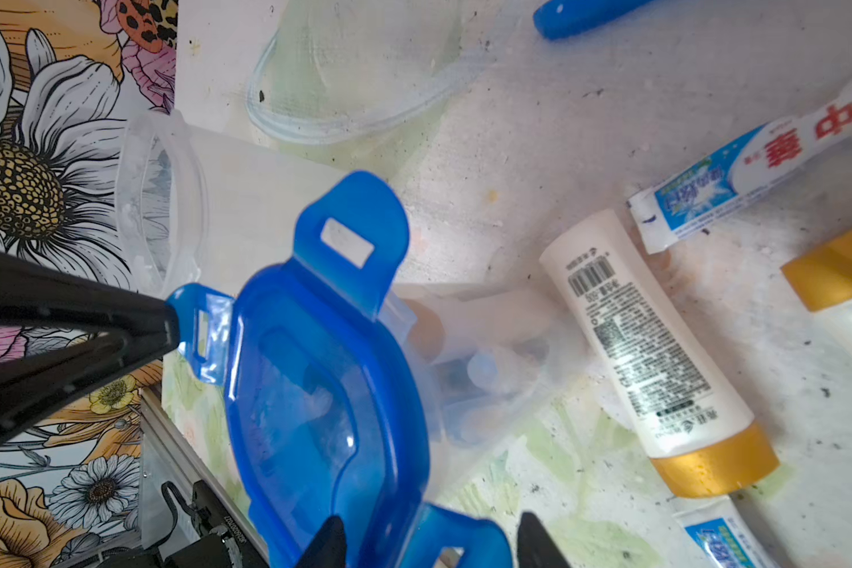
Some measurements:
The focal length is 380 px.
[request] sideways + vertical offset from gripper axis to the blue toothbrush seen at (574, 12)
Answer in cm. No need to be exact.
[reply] Aligning the claw with the blue toothbrush seen at (574, 12) in the end effector's frame takes 7 cm right and 12 cm up.
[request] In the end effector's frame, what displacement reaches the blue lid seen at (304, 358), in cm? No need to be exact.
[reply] Roughly 4 cm left, 3 cm up and 3 cm forward.
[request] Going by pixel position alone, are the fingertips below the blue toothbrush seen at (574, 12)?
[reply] Yes.
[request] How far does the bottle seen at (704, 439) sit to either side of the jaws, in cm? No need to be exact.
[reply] Something like 11 cm right.
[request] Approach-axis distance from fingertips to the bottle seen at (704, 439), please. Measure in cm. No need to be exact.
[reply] 6 cm more.
